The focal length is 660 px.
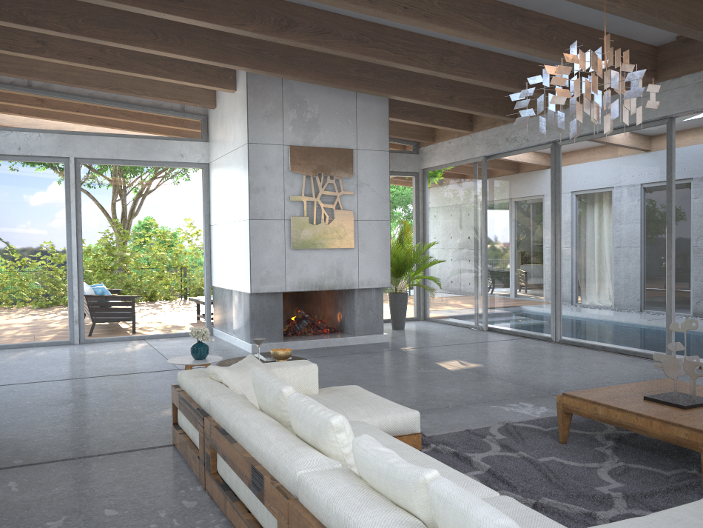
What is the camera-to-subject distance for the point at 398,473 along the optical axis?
2.05 meters

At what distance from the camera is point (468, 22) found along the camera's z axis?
244 inches

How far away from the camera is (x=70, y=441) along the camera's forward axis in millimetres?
4594

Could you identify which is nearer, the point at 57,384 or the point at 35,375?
the point at 57,384

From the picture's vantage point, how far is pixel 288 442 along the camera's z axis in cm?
270

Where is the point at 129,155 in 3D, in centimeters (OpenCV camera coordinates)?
(-329, -161, 972)

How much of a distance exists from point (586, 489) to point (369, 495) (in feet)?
6.36

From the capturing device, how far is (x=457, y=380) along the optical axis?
654 cm

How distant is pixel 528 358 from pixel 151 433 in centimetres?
462

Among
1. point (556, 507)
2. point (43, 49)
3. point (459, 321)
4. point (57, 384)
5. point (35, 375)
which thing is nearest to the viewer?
point (556, 507)

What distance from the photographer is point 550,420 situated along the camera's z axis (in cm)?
493

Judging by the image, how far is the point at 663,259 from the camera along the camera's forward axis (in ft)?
24.4

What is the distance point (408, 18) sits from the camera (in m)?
5.93

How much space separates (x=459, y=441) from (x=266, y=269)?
4.57 meters

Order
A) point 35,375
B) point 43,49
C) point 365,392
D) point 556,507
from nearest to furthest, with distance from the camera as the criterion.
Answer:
point 556,507, point 365,392, point 35,375, point 43,49

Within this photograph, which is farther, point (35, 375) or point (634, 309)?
point (634, 309)

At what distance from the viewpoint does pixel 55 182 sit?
935cm

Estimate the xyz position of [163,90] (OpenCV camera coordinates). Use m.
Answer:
(-2.69, -2.48, 9.41)

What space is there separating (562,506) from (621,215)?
5.47 meters

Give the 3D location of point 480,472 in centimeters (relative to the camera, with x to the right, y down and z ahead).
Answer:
(76, 122, 383)

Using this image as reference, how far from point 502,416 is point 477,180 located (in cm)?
592

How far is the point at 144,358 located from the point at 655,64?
22.5 feet

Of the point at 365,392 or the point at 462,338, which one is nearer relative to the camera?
the point at 365,392
